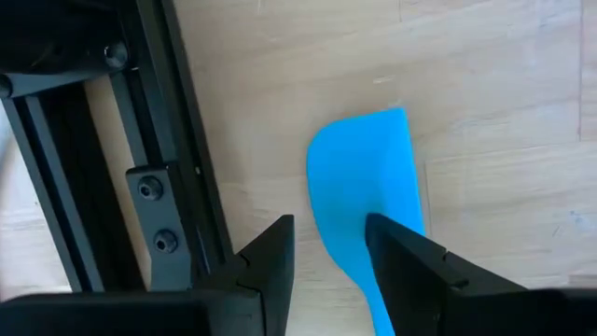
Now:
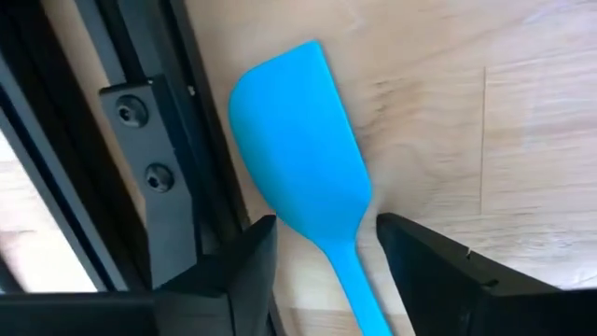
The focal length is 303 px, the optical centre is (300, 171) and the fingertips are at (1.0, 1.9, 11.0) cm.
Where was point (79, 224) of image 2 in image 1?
[87, 277]
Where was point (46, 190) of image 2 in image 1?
[63, 247]
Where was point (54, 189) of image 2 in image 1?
[71, 246]
